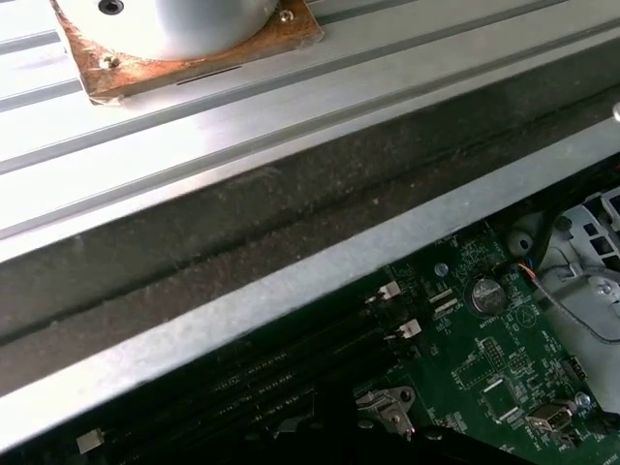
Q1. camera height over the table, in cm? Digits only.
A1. 21.2

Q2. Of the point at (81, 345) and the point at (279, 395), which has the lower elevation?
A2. point at (279, 395)

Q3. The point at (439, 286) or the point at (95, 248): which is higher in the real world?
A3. point at (95, 248)

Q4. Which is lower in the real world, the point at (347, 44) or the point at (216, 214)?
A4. point at (347, 44)

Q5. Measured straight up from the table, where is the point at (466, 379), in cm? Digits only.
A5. 1.7

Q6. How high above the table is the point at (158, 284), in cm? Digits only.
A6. 16.8

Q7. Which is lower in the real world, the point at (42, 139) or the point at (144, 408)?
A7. point at (42, 139)

